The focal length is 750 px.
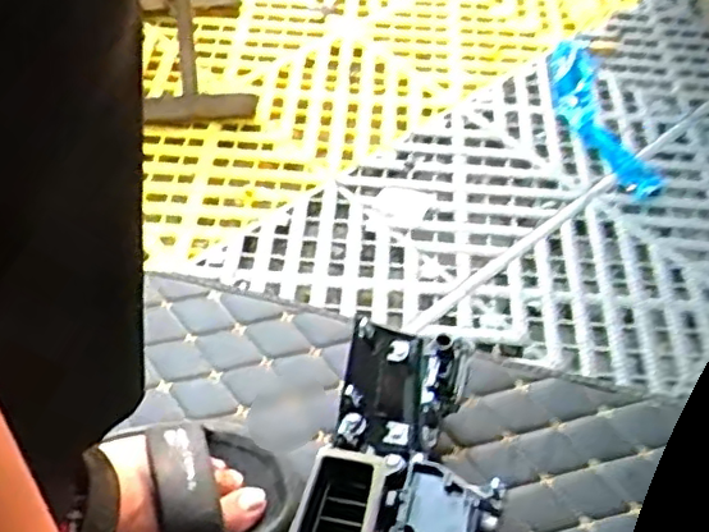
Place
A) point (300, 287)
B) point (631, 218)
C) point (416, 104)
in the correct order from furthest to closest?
1. point (416, 104)
2. point (631, 218)
3. point (300, 287)

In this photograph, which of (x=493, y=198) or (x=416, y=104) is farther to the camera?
(x=416, y=104)

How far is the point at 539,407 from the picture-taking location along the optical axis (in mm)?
641

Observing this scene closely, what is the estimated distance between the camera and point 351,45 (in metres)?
1.018

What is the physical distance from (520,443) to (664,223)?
1.114 ft

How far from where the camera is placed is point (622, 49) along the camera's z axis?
3.343ft

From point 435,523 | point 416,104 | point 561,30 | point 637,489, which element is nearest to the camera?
point 435,523

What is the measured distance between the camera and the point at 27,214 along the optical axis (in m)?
0.400

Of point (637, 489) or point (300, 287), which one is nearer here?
point (637, 489)

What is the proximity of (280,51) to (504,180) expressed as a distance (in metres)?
0.349

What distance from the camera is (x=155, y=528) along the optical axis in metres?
0.518

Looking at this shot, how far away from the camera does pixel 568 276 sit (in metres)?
0.758

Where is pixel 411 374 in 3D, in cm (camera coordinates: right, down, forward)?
(4.5, 8.6, 59.9)

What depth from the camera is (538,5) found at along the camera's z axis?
110.7 cm

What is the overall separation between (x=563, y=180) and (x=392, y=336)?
35.2 centimetres

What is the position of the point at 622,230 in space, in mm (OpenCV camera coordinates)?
(287, -38, 807)

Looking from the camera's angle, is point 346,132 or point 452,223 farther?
point 346,132

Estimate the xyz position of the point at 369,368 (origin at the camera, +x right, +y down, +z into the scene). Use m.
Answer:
(0.012, 0.083, 0.609)

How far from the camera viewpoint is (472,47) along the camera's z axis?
1.020 m

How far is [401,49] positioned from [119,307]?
2.215 feet

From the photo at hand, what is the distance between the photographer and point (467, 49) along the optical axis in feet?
3.336

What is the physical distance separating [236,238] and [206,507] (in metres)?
0.312

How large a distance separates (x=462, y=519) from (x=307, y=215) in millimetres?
386
